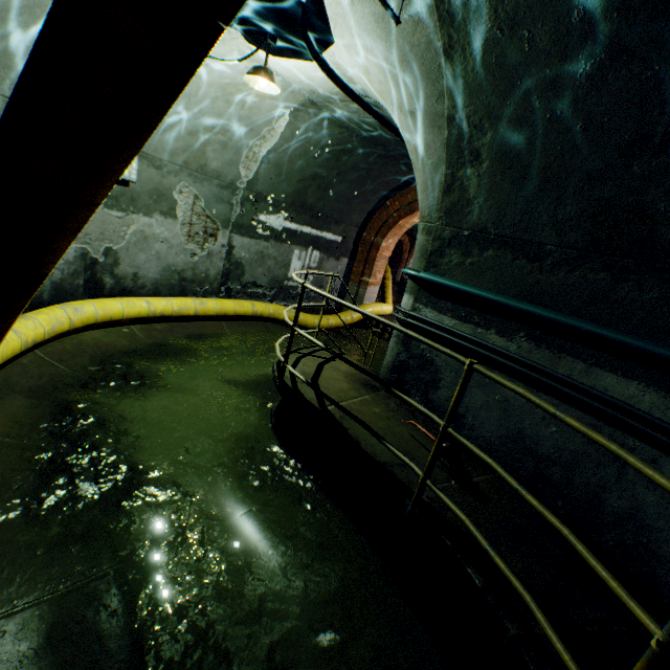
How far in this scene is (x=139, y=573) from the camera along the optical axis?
2.57m

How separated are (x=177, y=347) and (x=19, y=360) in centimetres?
229

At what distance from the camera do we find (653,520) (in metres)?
2.48

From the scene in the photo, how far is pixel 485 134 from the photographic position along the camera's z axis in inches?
124

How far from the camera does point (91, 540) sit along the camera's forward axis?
257 centimetres

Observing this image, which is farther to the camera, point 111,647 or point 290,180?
point 290,180

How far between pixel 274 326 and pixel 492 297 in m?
5.99

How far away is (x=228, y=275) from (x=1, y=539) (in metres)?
5.99

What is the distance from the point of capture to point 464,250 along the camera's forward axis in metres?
3.75

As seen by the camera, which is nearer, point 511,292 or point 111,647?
point 111,647

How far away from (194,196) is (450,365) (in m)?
5.58

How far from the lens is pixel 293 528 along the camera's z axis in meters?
3.32

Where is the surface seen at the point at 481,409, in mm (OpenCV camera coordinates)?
(1611, 826, 3695)

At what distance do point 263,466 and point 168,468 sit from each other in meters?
1.04

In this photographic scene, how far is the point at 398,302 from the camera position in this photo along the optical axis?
29266 mm

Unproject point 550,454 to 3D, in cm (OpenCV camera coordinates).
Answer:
(202, 113, 314)

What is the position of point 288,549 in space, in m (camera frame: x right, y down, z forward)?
(-0.43, 1.98, 3.09)

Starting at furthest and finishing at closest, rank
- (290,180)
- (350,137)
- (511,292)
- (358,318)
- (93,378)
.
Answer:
(358,318) > (290,180) > (350,137) > (93,378) > (511,292)

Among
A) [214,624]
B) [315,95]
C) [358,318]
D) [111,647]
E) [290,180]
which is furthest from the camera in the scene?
[358,318]

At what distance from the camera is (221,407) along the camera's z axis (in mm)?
4973

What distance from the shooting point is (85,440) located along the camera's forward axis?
11.5 feet

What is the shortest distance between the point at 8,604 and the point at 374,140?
7.58 meters

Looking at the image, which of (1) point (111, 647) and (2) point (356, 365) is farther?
(2) point (356, 365)
